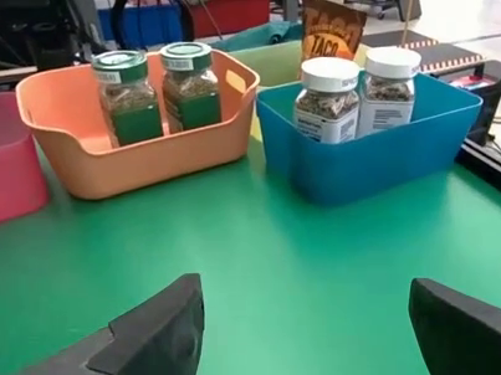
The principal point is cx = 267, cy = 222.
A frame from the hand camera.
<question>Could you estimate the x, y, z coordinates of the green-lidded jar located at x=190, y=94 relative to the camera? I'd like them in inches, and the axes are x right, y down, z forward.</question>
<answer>-2.8, -4.4, 13.7</answer>
